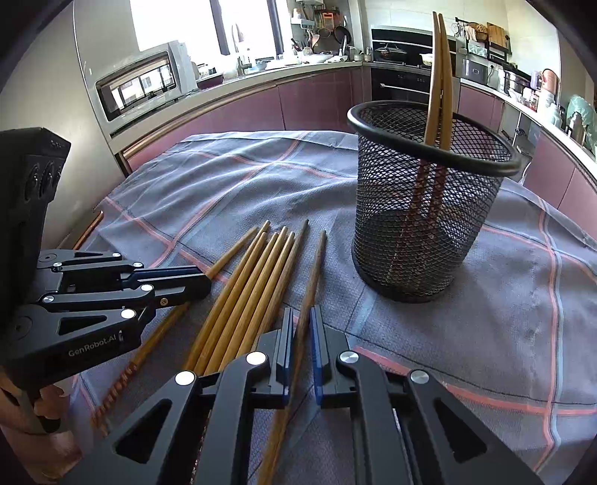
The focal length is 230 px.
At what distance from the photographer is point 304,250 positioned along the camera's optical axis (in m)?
0.16

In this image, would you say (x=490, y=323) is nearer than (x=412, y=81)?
Yes

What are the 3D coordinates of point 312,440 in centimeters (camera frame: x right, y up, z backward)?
(0.6, -9.0, -8.6)

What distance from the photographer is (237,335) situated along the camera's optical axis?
0.12 metres

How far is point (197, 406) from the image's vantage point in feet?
0.19

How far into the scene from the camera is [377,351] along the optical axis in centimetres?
11.0

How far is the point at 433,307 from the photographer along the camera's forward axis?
12.3cm

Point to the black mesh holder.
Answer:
[428,209]

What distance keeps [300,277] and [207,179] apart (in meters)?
0.19

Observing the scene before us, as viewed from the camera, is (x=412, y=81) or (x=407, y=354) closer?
(x=407, y=354)

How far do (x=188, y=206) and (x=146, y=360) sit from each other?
6.41 inches

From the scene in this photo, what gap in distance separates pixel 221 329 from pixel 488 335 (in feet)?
0.55

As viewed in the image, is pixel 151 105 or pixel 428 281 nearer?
pixel 428 281

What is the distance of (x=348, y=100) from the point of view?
5.051 ft

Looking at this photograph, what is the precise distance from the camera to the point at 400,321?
120 mm

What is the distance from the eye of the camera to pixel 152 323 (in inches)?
5.47

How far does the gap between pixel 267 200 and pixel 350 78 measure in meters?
1.92

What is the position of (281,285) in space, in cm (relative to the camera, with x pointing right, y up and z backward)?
(-1.2, -1.7, -14.4)
